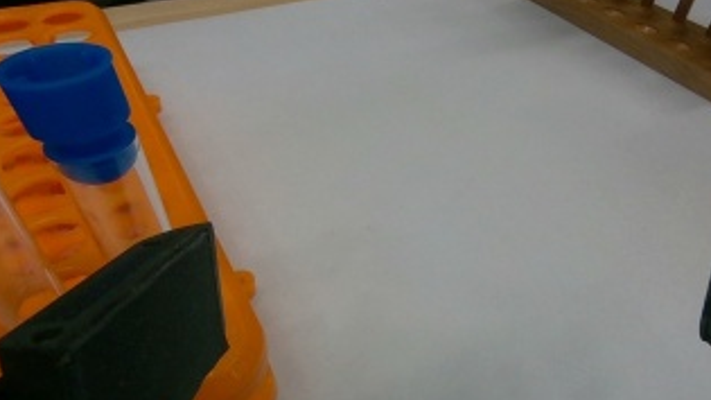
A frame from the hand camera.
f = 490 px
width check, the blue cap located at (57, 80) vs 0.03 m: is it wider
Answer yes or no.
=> No.
